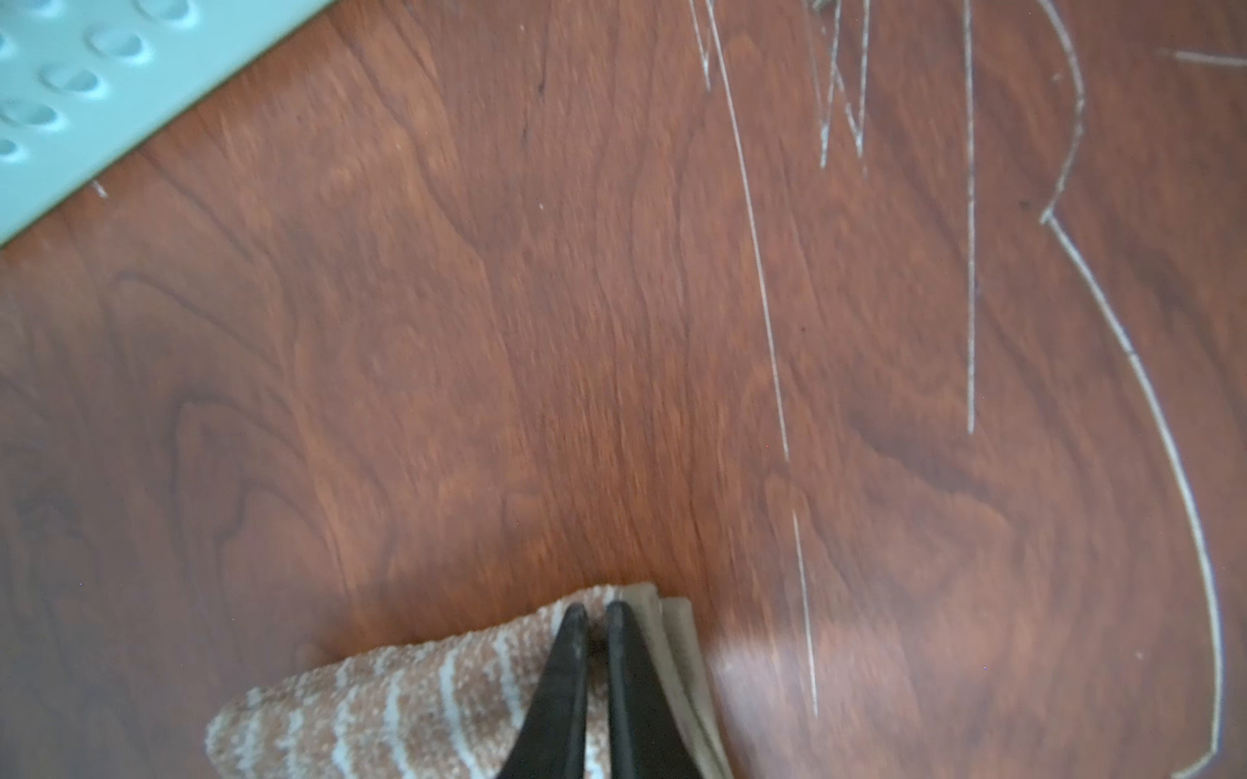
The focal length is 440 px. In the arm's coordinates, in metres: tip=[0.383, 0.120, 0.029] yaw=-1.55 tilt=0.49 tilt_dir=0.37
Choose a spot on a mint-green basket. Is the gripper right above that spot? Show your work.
Mint-green basket: pixel (106, 66)
Going straight down, the gripper lands at: (609, 633)
Gap right in the image ≈ -0.119 m
Gap up in the image ≈ 0.122 m
Image right, in the arm's axes = (cos(yaw), sin(yaw)) = (cos(-1.55), sin(-1.55)) = (0.021, -1.000)
Image up, in the arm's axes = (-sin(yaw), cos(yaw)) = (1.000, 0.021)
Move = gap right × image right + gap up × image up = -0.119 × (0.021, -1.000) + 0.122 × (1.000, 0.021) = (0.120, 0.122) m
Target = tip + move = (0.383, 0.120) + (0.120, 0.122) = (0.503, 0.242) m
Length of the move = √(0.120² + 0.122²) = 0.171 m
Lined up (within 0.02 m)? 0.171 ≥ 0.02, so no
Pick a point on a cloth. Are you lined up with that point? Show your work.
Cloth: pixel (417, 709)
Going straight down, the gripper lands at: (609, 633)
Gap right in the image ≈ -0.050 m
Gap up in the image ≈ -0.025 m
Image right, in the arm's axes = (cos(yaw), sin(yaw)) = (cos(-1.55), sin(-1.55)) = (0.021, -1.000)
Image up, in the arm's axes = (-sin(yaw), cos(yaw)) = (1.000, 0.021)
Move = gap right × image right + gap up × image up = -0.050 × (0.021, -1.000) + (-0.025) × (1.000, 0.021) = (-0.026, 0.049) m
Target = tip + move = (0.383, 0.120) + (-0.026, 0.049) = (0.357, 0.169) m
Length of the move = √((-0.026)² + 0.049²) = 0.055 m
Lined up (within 0.02 m)? 0.055 ≥ 0.02, so no
